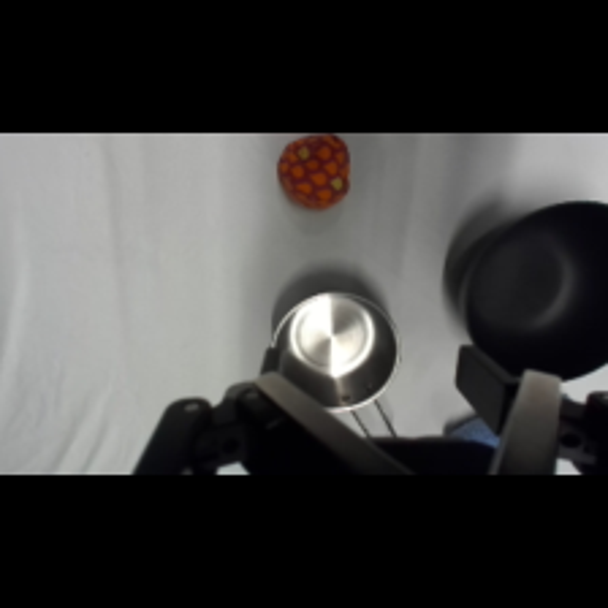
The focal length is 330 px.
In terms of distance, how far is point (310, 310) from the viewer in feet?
1.22

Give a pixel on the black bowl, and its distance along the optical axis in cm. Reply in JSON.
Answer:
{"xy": [536, 291], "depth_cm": 35.8}

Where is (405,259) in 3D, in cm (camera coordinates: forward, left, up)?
(35.6, -10.9, 5.3)

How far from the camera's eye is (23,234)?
350 mm

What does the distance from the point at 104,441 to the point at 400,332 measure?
1.290 ft

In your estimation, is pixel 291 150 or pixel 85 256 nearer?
pixel 291 150

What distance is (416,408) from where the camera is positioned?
0.40 meters

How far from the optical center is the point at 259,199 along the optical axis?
34.0 centimetres

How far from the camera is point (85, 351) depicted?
0.39 m

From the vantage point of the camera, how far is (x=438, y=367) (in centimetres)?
38.9

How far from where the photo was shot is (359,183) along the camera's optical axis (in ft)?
1.10

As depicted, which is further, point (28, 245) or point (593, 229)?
point (28, 245)

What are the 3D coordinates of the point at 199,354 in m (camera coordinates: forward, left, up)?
(0.386, 0.124, -0.054)

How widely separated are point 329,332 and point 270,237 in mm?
126

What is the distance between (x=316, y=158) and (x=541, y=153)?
232mm

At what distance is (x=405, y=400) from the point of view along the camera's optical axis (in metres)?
0.40

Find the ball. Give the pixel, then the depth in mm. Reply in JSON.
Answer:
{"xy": [313, 169], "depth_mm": 287}

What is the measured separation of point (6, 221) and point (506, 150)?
20.47 inches

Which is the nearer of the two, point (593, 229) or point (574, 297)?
point (593, 229)
